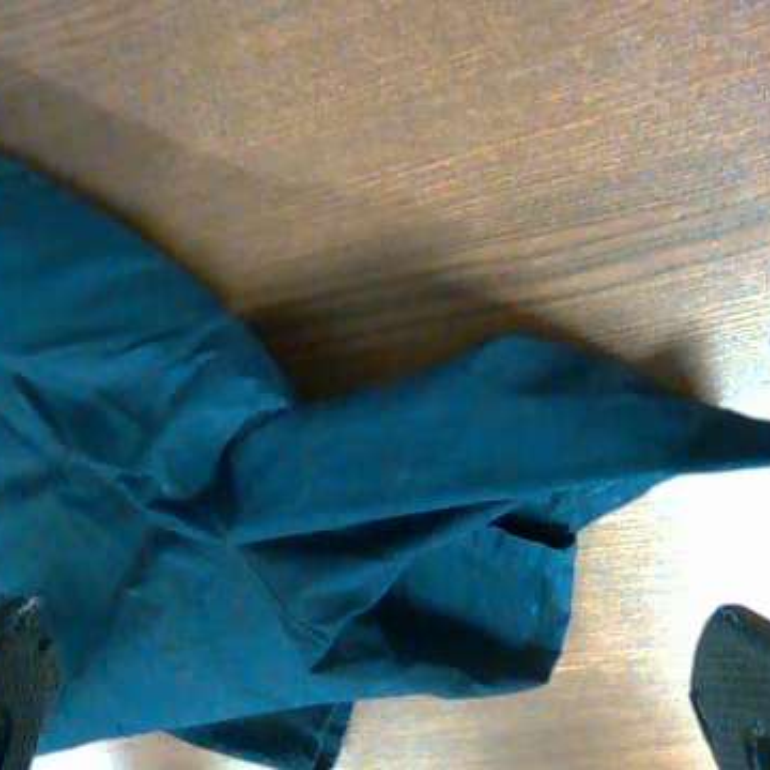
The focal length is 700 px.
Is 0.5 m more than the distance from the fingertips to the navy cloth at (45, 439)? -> yes
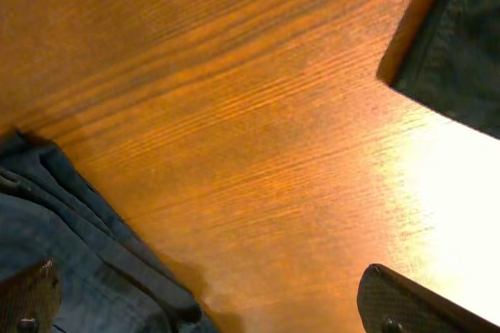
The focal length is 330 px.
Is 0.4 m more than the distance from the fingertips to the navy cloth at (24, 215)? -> yes
